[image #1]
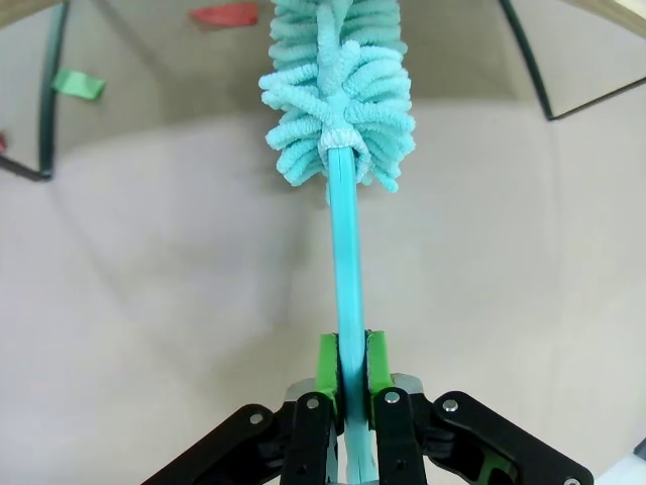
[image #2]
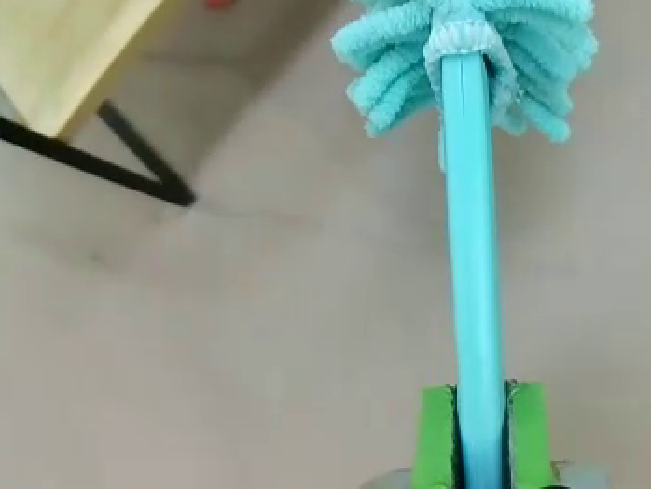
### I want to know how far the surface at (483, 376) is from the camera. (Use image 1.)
About 24.7 cm

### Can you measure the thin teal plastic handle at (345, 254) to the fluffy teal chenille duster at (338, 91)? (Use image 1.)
About 6.5 cm

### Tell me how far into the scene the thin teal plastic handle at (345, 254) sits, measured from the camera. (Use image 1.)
About 13.6 cm

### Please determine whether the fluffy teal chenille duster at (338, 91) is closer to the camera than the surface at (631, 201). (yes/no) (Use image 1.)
Yes

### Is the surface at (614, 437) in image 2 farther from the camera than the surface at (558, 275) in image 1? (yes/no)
Yes

